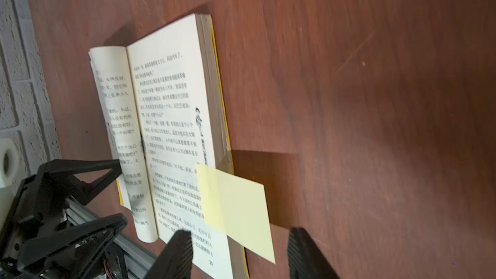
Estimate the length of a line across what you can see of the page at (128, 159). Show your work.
Real size ≈ 21.5 cm
Opposite edges: (107, 46), (143, 241)
Size in the image = sqrt((143 - 107)^2 + (241 - 46)^2) = 198 px
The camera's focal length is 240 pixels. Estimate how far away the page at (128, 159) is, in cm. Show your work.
Depth = focal length * real size / size in the image = 240 * 21.5 / 198 = 26.1 cm
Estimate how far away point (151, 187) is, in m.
0.28
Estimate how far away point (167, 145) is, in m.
0.24
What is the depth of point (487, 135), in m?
0.10
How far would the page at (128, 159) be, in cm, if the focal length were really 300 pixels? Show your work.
Depth = focal length * real size / size in the image = 300 * 21.5 / 198 = 32.6 cm
